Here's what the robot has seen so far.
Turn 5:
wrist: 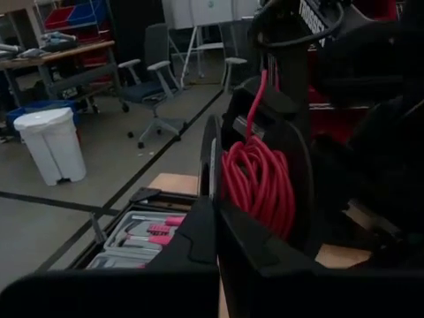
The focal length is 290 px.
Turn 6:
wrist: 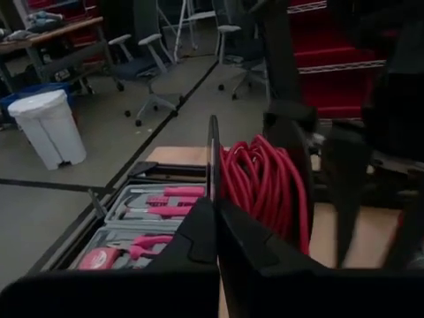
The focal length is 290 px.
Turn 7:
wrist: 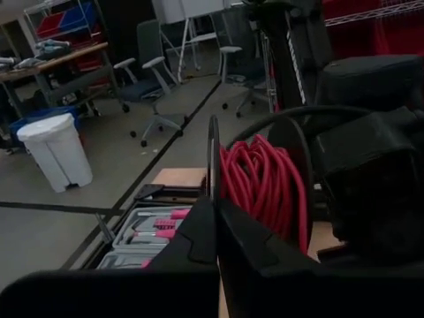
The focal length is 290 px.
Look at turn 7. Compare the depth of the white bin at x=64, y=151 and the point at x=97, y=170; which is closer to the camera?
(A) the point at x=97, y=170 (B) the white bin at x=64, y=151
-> B
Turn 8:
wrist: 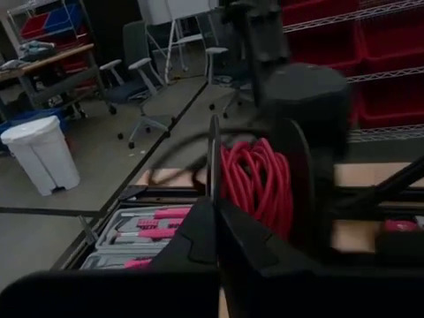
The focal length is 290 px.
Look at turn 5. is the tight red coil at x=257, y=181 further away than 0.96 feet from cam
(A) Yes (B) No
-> B
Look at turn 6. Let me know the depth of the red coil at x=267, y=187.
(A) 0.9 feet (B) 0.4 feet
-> B
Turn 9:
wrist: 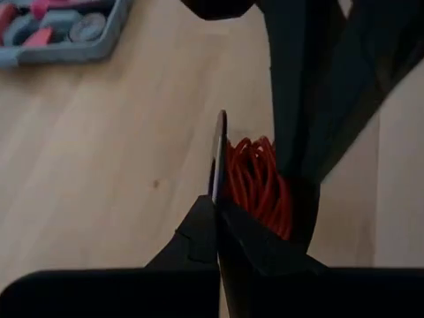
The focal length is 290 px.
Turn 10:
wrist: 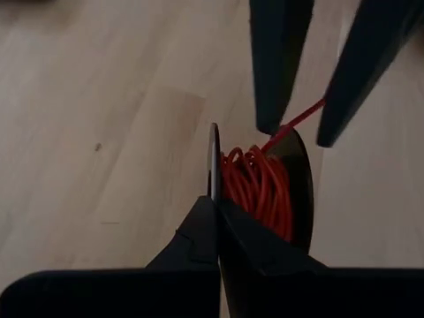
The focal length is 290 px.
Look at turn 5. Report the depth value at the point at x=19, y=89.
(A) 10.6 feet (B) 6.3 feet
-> A
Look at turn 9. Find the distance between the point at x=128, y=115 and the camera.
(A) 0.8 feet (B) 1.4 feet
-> A
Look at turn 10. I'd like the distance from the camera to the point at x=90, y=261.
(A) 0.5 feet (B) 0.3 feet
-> A
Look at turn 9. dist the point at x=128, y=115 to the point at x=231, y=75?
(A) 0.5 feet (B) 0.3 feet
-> B
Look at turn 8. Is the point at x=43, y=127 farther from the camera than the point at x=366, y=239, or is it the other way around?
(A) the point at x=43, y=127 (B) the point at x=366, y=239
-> A
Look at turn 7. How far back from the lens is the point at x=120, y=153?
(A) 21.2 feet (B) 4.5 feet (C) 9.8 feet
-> C
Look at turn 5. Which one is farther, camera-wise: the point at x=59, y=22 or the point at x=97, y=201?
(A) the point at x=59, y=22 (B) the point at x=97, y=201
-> A
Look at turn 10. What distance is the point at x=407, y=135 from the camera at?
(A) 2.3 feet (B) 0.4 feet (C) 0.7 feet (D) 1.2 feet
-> C
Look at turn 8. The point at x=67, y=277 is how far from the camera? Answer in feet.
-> 0.1 feet.
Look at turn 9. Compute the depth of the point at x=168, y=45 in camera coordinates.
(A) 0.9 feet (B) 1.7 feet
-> A
